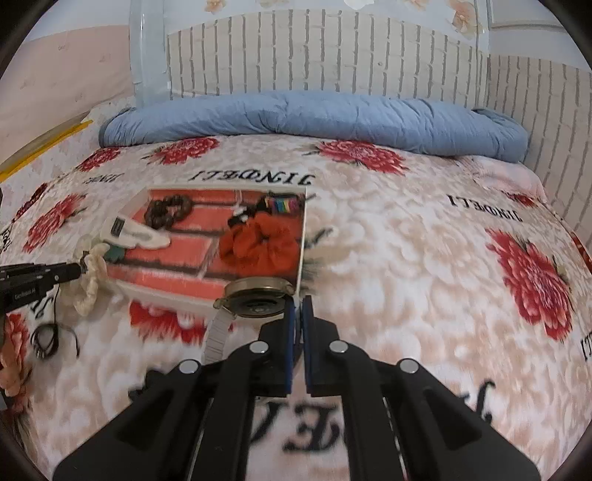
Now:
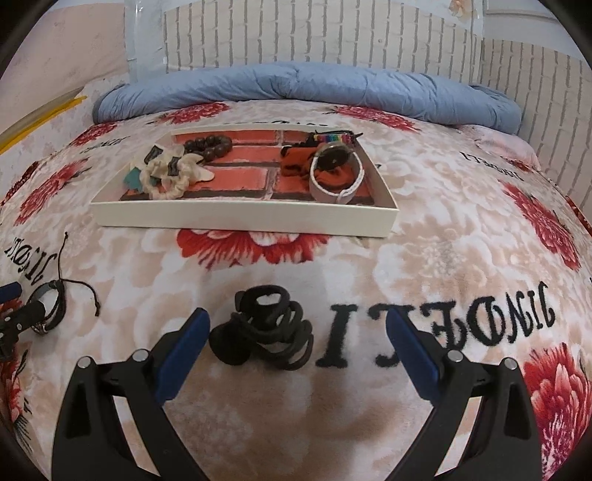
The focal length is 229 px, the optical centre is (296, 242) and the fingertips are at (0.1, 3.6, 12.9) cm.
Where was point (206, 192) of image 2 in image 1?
[157, 264]
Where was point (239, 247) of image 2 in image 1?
[166, 325]
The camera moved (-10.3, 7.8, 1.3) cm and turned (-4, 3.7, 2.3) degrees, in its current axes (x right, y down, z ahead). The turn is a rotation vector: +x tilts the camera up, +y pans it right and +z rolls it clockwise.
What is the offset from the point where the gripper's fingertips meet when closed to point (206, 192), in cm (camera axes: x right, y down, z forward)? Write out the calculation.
Match in image 1: (157, 264)
Lens distortion: too large to triangulate
Estimated depth ~ 24.6 cm
Right of the camera ~ -10.5 cm
Down from the camera ~ -5.9 cm
Offset = (right, down, depth) - fingertips = (-10.5, -5.9, 24.6) - (0.1, 3.6, 12.9) = (-10.6, -9.5, 11.7) cm
Would the fingertips close on that exact spot? no
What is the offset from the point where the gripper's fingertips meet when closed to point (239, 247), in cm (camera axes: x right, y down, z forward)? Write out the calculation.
Match in image 1: (166, 325)
Lens distortion: too large to triangulate
Estimated depth ~ 19.2 cm
Right of the camera ~ -5.0 cm
Down from the camera ~ 0.4 cm
Offset = (right, down, depth) - fingertips = (-5.0, 0.4, 19.2) - (0.1, 3.6, 12.9) = (-5.1, -3.2, 6.3) cm
Would the fingertips close on that exact spot? no
